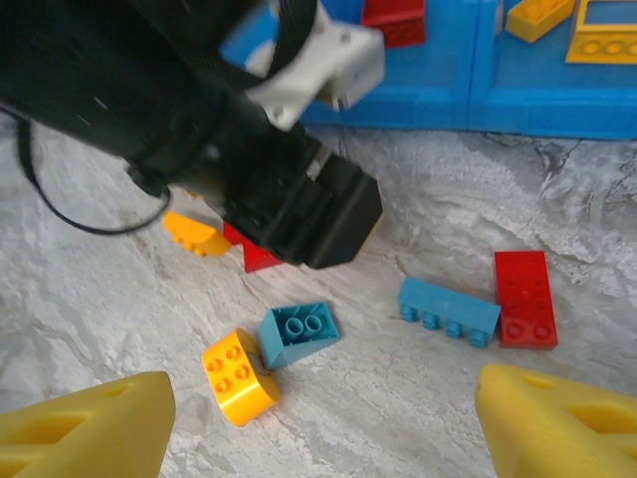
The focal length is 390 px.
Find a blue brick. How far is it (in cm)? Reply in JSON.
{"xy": [293, 333], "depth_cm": 27.6}
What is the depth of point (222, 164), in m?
0.18
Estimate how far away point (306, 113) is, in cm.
36.3
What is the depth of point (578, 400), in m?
0.07
